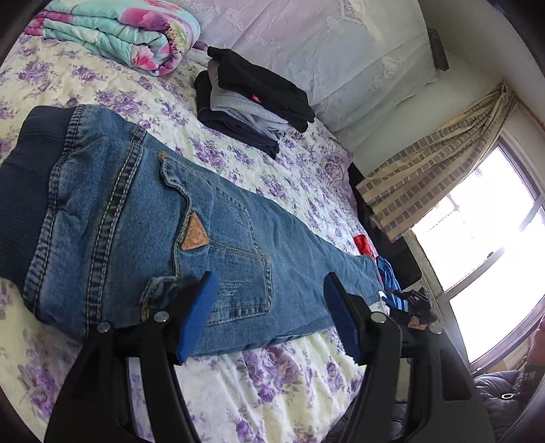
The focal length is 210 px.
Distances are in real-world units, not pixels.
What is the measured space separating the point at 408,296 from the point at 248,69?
2.302 ft

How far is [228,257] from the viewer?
0.14 metres

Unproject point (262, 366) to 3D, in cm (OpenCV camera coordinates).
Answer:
(-0.6, 12.4, 15.2)

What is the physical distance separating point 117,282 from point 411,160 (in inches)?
45.06

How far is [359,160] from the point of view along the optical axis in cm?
116.0

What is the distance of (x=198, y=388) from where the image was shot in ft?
0.32

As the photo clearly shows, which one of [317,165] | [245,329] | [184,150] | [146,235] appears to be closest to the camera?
[146,235]

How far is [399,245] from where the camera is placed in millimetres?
996

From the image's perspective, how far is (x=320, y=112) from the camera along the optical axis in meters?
0.89

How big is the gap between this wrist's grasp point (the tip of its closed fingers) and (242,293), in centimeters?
2.7

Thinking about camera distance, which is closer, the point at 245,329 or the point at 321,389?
the point at 245,329

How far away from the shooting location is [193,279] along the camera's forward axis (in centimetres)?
11.1

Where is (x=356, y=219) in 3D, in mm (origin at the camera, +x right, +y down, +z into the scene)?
(419, -24, 957)

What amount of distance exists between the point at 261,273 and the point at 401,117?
1.39 m

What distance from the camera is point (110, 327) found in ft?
0.19

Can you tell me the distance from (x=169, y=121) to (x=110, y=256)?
0.772 ft

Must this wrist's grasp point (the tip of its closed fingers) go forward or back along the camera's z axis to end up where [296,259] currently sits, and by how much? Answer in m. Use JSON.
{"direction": "forward", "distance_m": 0.123}

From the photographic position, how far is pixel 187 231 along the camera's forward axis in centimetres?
11.9

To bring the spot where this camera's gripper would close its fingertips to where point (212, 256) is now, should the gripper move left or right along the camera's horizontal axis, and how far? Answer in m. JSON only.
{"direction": "left", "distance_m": 0.037}

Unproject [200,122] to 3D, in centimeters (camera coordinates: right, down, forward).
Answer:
(-12.2, -17.9, 32.5)

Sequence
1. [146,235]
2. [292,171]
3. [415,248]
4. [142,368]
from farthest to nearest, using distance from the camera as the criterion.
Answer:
[415,248]
[292,171]
[146,235]
[142,368]

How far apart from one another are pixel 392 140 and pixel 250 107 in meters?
1.08

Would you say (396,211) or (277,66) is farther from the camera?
(396,211)

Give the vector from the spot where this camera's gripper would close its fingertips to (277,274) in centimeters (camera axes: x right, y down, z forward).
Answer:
(0.8, 1.3, 6.6)

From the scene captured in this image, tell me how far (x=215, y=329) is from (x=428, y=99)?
1615 millimetres

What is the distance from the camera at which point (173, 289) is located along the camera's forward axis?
0.320 ft

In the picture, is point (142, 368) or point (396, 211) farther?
point (396, 211)
